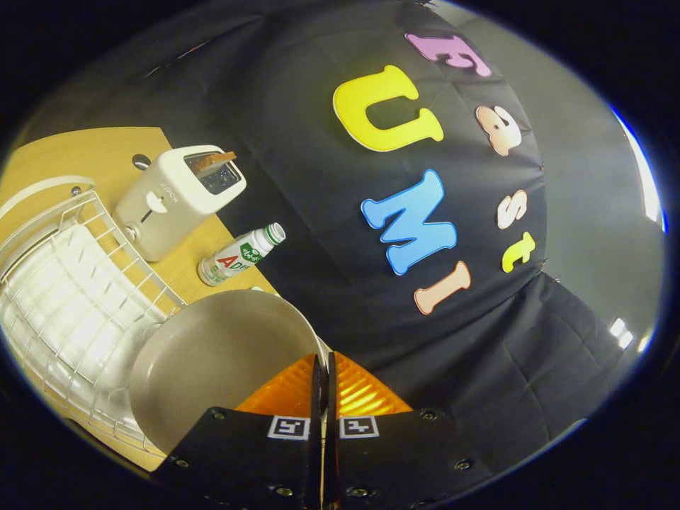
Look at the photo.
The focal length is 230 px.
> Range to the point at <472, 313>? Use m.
1.053
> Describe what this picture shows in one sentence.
A fisheye view past a gripper with orange fingers shows a wooden table with a white toaster, a bottle, a wire rack and a round grey pan, next to black cloth decorated with colourful letters.
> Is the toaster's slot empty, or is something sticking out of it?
Something is sticking out
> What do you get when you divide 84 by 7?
12
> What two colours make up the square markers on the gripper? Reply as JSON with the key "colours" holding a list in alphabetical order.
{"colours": ["black", "white"]}
